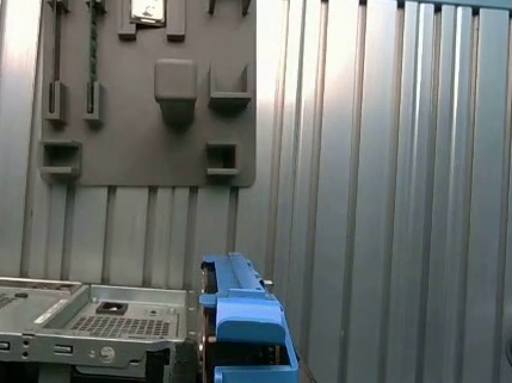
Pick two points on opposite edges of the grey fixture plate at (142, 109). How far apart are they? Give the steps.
Real size ~ 20.0 cm
Edge pixels: (44, 75), (254, 75)
Size in the image = 254 - 44 = 210 px
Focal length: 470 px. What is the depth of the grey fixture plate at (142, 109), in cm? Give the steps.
Distance = focal length * real size / size in the image = 470 * 20.0 / 210 = 44.8 cm
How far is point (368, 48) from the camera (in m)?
0.481
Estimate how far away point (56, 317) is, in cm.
33.3
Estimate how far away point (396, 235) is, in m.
0.475
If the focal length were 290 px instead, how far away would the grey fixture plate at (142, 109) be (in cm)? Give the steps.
Distance = focal length * real size / size in the image = 290 * 20.0 / 210 = 27.6 cm
